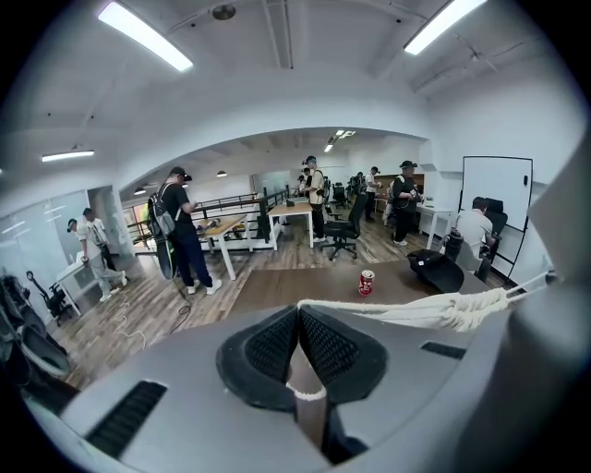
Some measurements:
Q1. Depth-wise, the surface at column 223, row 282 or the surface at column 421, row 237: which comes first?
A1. surface at column 223, row 282

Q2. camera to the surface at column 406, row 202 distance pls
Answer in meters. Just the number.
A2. 1.97

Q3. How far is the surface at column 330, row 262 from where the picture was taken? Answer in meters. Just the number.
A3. 2.09

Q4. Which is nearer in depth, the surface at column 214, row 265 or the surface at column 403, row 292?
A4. surface at column 403, row 292

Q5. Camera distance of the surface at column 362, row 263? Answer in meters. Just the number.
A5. 1.97

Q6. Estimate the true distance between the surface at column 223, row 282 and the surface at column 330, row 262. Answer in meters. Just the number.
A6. 1.63

